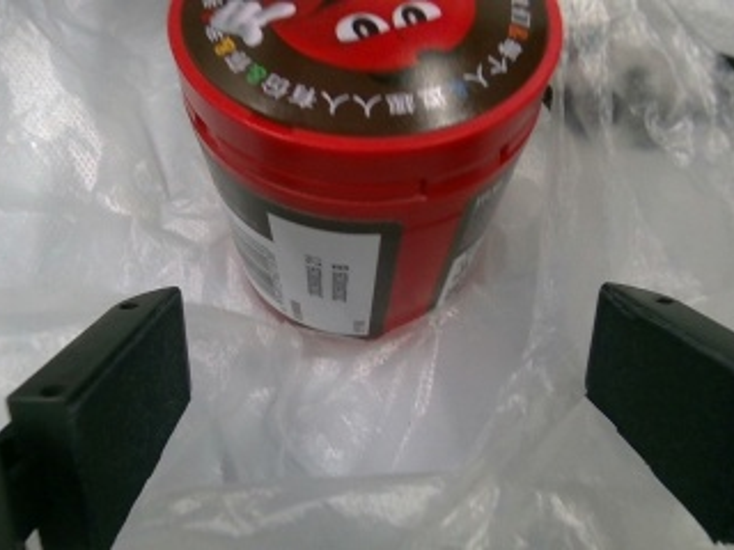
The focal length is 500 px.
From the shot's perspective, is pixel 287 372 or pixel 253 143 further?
pixel 287 372

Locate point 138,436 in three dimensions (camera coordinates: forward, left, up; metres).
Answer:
(0.075, 0.035, -0.025)

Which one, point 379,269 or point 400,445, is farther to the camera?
point 400,445

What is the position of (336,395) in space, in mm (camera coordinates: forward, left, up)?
(123, 8, -30)

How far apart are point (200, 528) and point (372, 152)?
0.084 metres

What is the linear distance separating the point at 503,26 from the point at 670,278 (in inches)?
3.53

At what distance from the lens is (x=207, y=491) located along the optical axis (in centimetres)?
10.7

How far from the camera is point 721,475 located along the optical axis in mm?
68

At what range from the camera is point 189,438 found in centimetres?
10.9

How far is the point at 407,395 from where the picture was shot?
12.5cm

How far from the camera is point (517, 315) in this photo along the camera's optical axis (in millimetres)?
136

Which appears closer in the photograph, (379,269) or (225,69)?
(225,69)

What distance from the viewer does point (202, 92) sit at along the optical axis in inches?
2.89

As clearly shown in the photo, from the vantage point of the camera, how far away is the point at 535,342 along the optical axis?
133 millimetres

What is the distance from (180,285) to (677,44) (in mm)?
193

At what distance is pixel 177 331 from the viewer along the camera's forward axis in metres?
0.089

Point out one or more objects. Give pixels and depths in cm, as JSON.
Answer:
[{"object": "tub", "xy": [365, 147], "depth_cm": 7.0}]

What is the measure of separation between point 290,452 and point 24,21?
190 mm
